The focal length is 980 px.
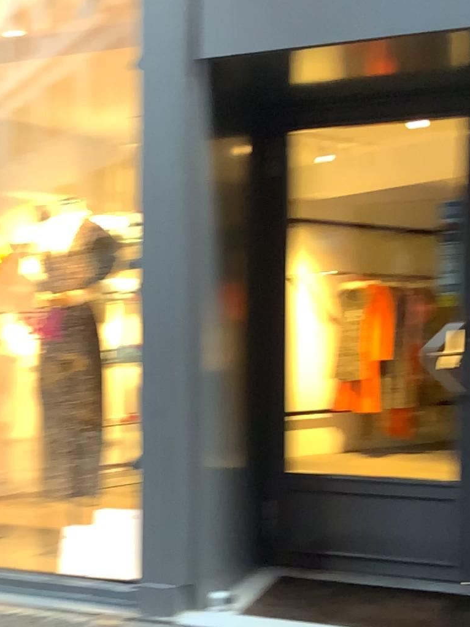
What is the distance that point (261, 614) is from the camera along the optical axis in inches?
153

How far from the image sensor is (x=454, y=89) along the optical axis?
4.28 m

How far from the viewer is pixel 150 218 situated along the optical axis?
397 cm

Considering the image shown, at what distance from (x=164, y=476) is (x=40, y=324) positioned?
1.16m

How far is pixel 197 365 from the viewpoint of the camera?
3978mm

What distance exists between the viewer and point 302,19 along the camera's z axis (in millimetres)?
3842

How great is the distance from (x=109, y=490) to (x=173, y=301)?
123 centimetres

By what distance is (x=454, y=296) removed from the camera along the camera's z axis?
15.1 feet

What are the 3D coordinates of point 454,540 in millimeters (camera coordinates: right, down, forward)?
(1013, 1048, 4526)

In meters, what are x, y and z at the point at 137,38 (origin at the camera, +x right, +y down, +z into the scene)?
(-0.40, -1.11, 4.03)

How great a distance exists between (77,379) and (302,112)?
162 cm

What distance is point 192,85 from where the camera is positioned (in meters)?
3.98

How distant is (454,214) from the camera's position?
4636 mm

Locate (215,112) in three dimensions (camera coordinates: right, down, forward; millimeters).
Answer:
(-86, -837, 4178)

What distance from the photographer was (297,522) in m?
4.79
